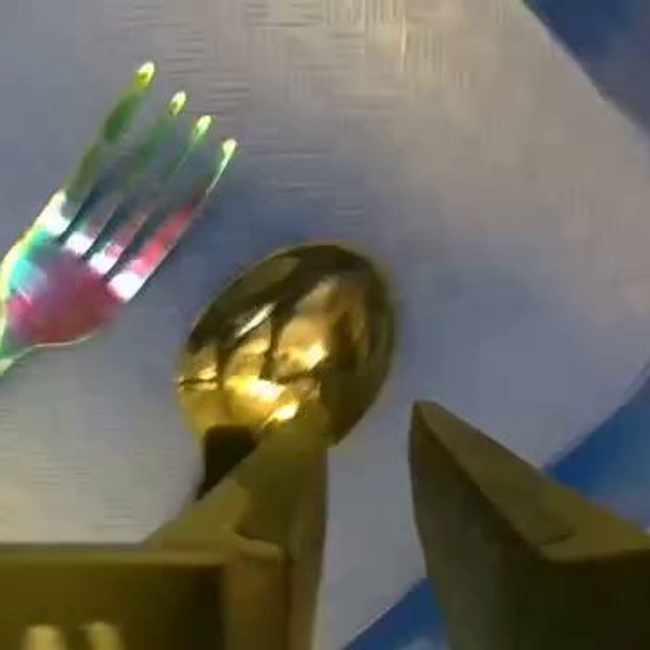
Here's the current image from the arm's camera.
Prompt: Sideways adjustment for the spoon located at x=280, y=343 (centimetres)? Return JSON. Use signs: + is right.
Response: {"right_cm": -1.7}

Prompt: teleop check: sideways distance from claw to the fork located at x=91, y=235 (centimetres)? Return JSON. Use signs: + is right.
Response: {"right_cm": -6.0}

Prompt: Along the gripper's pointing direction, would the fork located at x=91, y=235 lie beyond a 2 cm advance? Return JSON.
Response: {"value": true}

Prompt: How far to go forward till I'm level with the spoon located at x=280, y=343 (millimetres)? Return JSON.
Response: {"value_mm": 19}

